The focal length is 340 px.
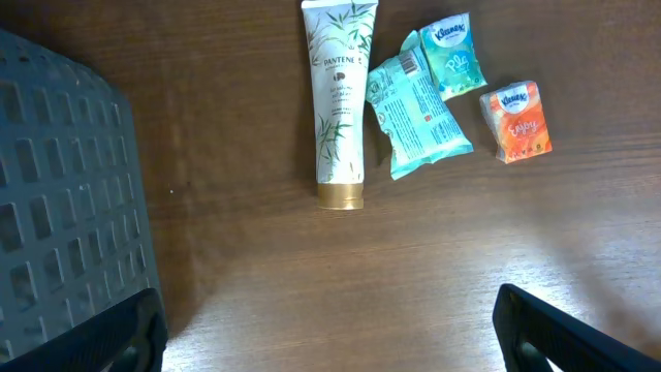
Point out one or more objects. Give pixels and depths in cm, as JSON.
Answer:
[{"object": "small Kleenex pack", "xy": [453, 54], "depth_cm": 32.3}, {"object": "teal wipes pack", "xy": [419, 109], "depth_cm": 32.5}, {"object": "grey basket", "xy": [62, 207], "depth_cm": 23.1}, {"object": "orange pack", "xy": [521, 122], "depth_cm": 33.8}, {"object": "Pantene tube", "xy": [339, 103], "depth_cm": 32.1}]

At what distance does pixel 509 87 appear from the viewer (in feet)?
1.11

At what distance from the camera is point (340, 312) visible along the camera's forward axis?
0.40m

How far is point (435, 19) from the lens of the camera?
350mm

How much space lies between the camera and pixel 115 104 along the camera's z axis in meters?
0.32

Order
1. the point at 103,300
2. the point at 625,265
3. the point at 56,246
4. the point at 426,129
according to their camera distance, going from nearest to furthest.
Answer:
the point at 56,246 → the point at 103,300 → the point at 426,129 → the point at 625,265

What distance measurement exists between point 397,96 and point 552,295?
0.30 m

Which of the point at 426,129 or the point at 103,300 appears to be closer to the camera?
the point at 103,300

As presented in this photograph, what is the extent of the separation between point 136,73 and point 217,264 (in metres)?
0.23

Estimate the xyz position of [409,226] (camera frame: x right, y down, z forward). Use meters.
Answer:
(0.089, 0.046, 0.385)

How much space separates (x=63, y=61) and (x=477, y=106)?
38.7 centimetres

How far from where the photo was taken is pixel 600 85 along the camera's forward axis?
361mm

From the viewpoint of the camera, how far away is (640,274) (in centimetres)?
39.6

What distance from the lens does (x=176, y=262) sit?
0.39 m

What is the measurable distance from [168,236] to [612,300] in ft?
1.75

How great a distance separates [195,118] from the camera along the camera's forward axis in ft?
1.20

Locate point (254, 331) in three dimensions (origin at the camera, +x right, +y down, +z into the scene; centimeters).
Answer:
(-9.3, 17.4, 40.3)

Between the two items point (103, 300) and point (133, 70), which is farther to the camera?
point (133, 70)
